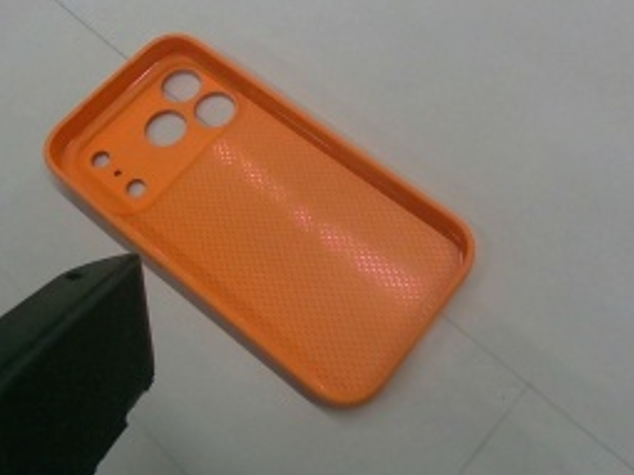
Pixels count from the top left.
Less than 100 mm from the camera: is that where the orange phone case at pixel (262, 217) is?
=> no
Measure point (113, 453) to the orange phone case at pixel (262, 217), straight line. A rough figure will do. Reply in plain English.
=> That's roughly 92 mm.
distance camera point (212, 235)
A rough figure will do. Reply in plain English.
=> Looks like 200 mm.
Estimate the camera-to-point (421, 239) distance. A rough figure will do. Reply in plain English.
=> Approximately 189 mm.
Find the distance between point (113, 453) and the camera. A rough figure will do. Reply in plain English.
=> 177 mm.
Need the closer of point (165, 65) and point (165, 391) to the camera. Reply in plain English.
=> Going with point (165, 391).
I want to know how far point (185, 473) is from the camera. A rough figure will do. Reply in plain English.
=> It's roughly 172 mm from the lens.
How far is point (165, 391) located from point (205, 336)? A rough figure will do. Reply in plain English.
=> I'd say 21 mm.
